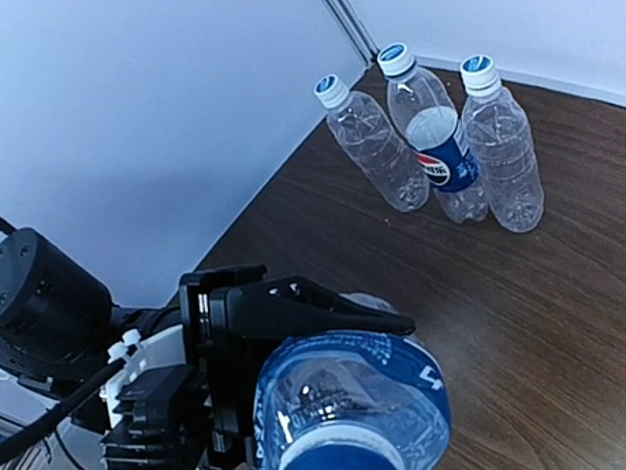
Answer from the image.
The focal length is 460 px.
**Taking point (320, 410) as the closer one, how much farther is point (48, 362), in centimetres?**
9.7 cm.

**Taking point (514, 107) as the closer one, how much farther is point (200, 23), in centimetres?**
31.7 cm.

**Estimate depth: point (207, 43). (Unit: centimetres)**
71.0 cm.

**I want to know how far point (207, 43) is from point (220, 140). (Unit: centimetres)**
17.2 cm.

